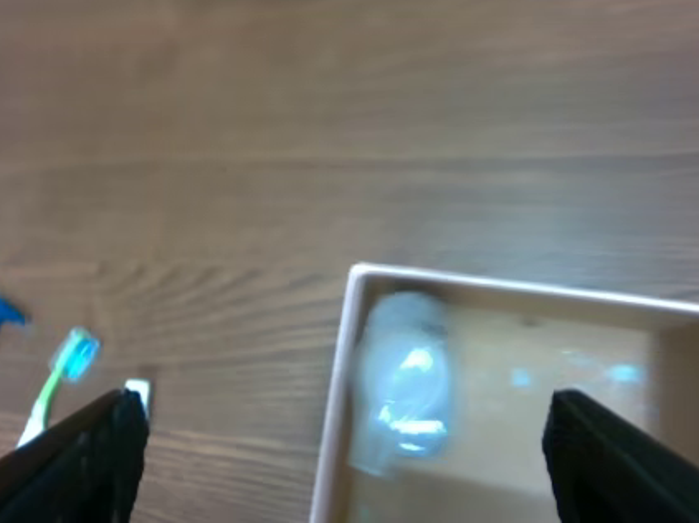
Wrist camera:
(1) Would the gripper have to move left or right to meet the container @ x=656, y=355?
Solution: right
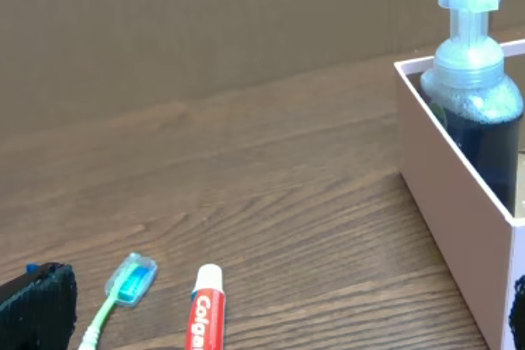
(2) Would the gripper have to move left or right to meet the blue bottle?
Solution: right
